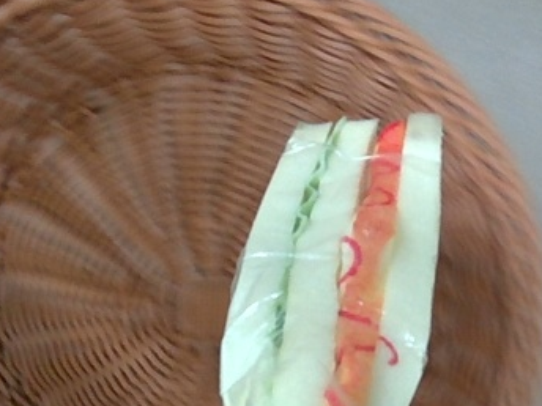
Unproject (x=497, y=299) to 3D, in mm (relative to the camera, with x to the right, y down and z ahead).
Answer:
(90, 38, 230)

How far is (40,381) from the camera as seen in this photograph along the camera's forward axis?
1.022ft

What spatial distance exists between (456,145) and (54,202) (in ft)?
0.61

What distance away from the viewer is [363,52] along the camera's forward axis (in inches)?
8.86

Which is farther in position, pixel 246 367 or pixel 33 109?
pixel 33 109

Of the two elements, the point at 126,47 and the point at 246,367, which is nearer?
the point at 246,367

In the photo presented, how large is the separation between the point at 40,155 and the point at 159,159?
5.6 centimetres

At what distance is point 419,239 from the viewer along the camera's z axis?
0.459 feet

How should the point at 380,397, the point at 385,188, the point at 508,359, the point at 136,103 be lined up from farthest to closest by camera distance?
the point at 136,103
the point at 508,359
the point at 385,188
the point at 380,397

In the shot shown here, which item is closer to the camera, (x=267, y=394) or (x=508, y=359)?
(x=267, y=394)

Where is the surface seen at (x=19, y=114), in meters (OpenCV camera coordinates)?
(-0.107, -0.037, 0.286)

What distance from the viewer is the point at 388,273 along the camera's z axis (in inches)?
5.36

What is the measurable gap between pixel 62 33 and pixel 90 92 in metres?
0.03

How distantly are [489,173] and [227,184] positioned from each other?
11.7 centimetres

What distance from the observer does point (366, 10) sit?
8.57 inches

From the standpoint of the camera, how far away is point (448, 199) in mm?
247

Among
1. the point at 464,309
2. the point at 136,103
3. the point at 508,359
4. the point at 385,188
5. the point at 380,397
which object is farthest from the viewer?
the point at 136,103

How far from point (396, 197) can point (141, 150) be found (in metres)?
0.17

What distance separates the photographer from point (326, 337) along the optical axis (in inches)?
5.11

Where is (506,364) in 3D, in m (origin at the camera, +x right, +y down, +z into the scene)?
(0.093, 0.064, 0.227)

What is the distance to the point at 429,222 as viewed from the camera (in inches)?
5.60

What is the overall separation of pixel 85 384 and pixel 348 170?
211 mm

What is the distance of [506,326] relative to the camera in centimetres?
22.6
